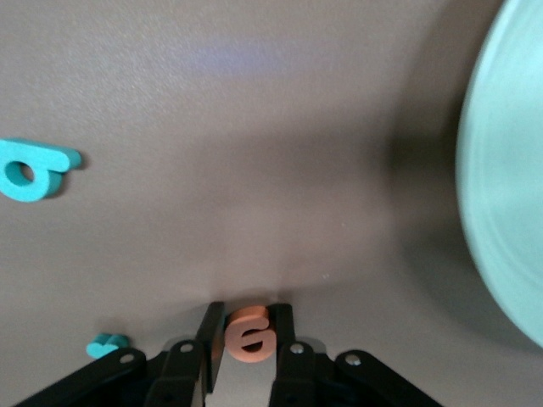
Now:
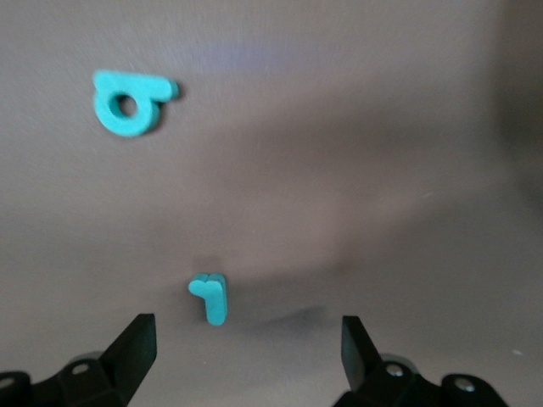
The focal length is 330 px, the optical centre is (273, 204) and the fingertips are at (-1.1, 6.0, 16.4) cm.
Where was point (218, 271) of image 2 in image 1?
[120, 332]
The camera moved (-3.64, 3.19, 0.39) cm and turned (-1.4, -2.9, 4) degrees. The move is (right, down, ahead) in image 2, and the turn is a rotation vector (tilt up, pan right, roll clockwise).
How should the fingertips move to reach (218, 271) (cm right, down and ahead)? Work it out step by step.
In image 1: (120, 332)
Lens distortion: small
Corrected for the turn = (120, 332) rotated by (1.4, 2.9, -4) degrees = (150, 330)
Parallax in x = 150 − 218 = -68 px
Pixels from centre = 150 − 273 = -123 px
Depth = (focal length × move right − pixels from centre × move ahead) ÷ parallax = (330 × (-3.64) − (-123) × 0.39) ÷ (-68) = (-1201.2 − (-47.97)) ÷ (-68) = -1153.23 ÷ (-68) = 17.0 cm
Right of the camera = (x − centre x) × depth ÷ focal length = (218 − 273) × 17.0 ÷ 330 = -2.8 cm
Down from the camera = (y − centre y) × depth ÷ focal length = (271 − 204) × 17.0 ÷ 330 = 3.5 cm
From the fingertips = (right, down, depth) − fingertips = (-2.8, 3.5, 17.0) − (-1.1, 6.0, 16.4) = (-1.7, -2.5, 0.6) cm
Would closing now pinch that exact spot? no
